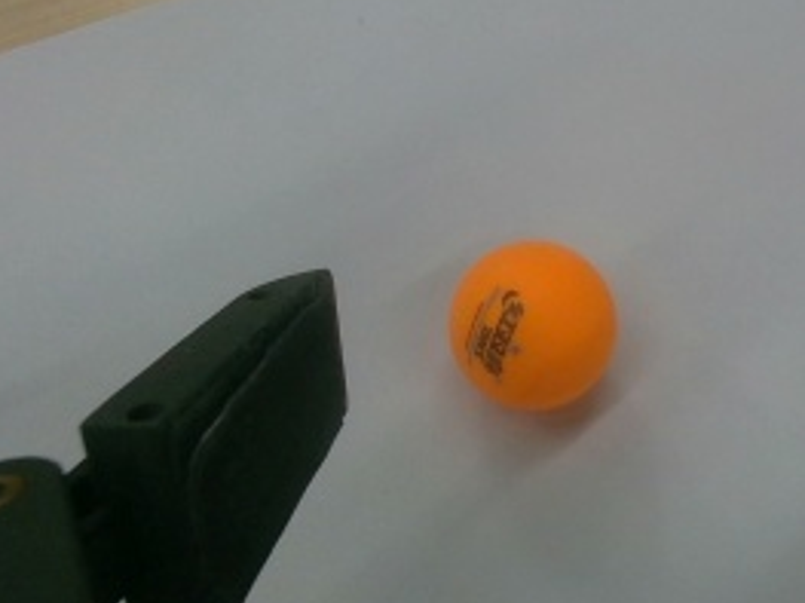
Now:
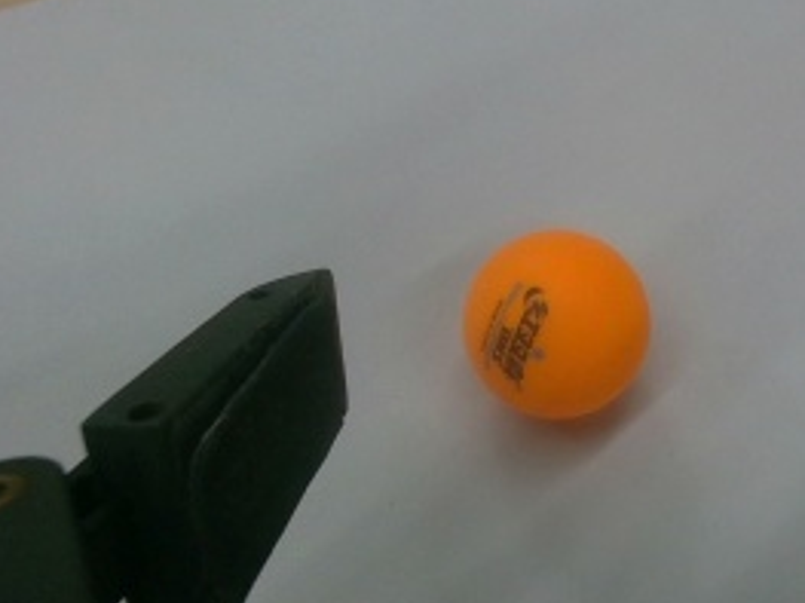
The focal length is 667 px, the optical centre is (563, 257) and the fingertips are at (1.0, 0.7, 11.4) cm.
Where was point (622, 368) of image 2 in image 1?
[592, 363]
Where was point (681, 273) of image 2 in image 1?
[650, 280]
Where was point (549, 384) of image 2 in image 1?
[525, 377]
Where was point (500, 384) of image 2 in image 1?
[482, 378]
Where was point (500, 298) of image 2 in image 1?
[481, 301]
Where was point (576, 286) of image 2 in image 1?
[549, 289]
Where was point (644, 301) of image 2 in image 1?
[611, 302]
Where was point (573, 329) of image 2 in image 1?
[546, 327]
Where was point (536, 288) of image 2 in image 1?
[513, 291]
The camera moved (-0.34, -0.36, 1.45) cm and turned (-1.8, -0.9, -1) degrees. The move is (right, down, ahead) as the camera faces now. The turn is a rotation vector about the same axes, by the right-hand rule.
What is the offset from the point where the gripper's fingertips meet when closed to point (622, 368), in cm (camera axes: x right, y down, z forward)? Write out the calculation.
Same point in image 1: (592, 363)
Lens distortion: small
Corrected for the turn = (592, 363) rotated by (1.8, 0.9, 1) degrees = (601, 342)
Shift in y = 342 − 368 = -26 px
Pixels from centre = 342 − 257 = 85 px
Depth = (focal length × move down − pixels from centre × move ahead) ÷ shift = (667 × (-0.36) − 85 × 1.45) ÷ (-26) = (-240.12 − 123.25) ÷ (-26) = -363.37 ÷ (-26) = 14.0 cm
Right of the camera = (x − centre x) × depth ÷ focal length = (622 − 563) × 14.0 ÷ 667 = 1.2 cm
Down from the camera = (y − centre y) × depth ÷ focal length = (368 − 257) × 14.0 ÷ 667 = 2.3 cm
Offset = (right, down, depth) − fingertips = (1.2, 2.3, 14.0) − (1.0, 0.7, 11.4) = (0.2, 1.6, 2.6) cm
Between the fingers? no
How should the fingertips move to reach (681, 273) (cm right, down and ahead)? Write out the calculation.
Same point in image 1: (650, 280)
Lens distortion: small
Corrected for the turn = (650, 280) rotated by (1.8, 0.9, 1) degrees = (660, 261)
Shift in x = 660 − 681 = -21 px
Pixels from centre = 660 − 563 = 97 px
Depth = (focal length × move right − pixels from centre × move ahead) ÷ shift = (667 × (-0.34) − 97 × 1.45) ÷ (-21) = (-226.78 − 140.65) ÷ (-21) = -367.43 ÷ (-21) = 17.5 cm
Right of the camera = (x − centre x) × depth ÷ focal length = (681 − 563) × 17.5 ÷ 667 = 3.1 cm
Down from the camera = (y − centre y) × depth ÷ focal length = (273 − 257) × 17.5 ÷ 667 = 0.4 cm
Offset = (right, down, depth) − fingertips = (3.1, 0.4, 17.5) − (1.0, 0.7, 11.4) = (2.1, -0.3, 6.1) cm
Between the fingers? no
